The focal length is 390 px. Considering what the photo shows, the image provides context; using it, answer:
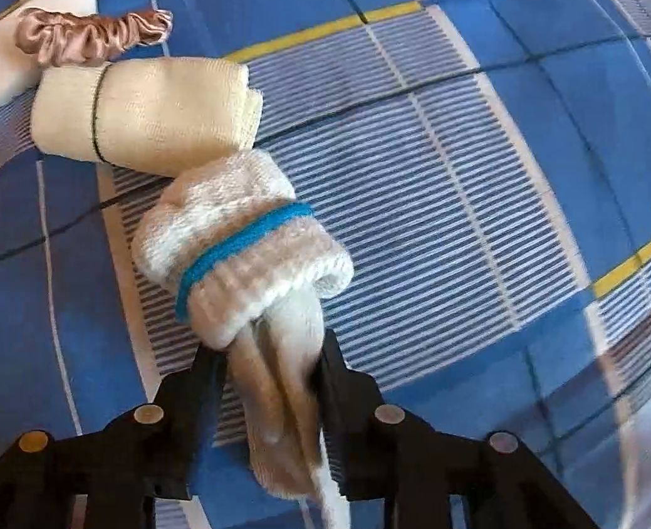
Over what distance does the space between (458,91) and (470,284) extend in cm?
8.5

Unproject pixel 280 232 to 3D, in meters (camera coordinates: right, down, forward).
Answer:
(-0.012, -0.008, 0.102)

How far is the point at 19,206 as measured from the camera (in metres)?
0.14

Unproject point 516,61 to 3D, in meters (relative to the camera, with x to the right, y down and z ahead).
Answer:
(0.100, -0.098, 0.157)

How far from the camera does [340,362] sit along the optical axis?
100mm

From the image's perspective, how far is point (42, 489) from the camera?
0.155 feet

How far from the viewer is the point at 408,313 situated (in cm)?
13.6

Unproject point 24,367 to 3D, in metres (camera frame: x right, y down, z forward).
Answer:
(-0.131, 0.050, 0.128)

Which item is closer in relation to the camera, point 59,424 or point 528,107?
point 59,424

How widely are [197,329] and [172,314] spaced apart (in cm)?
4.4

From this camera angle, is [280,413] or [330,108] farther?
[330,108]

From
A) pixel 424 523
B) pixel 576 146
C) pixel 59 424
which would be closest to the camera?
pixel 424 523

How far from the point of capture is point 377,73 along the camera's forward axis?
0.506ft

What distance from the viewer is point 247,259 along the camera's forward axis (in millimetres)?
98

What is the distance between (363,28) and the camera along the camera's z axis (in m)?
0.16

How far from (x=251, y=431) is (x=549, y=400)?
0.11m

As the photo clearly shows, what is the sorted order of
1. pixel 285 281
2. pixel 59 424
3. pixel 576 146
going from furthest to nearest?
pixel 576 146 → pixel 59 424 → pixel 285 281

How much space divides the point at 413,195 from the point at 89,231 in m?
0.14

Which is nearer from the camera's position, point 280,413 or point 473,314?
point 280,413

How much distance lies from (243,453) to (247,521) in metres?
0.03

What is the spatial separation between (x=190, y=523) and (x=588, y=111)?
257 mm

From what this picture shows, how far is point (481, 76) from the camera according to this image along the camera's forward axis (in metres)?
0.15

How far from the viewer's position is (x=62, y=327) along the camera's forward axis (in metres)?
0.13
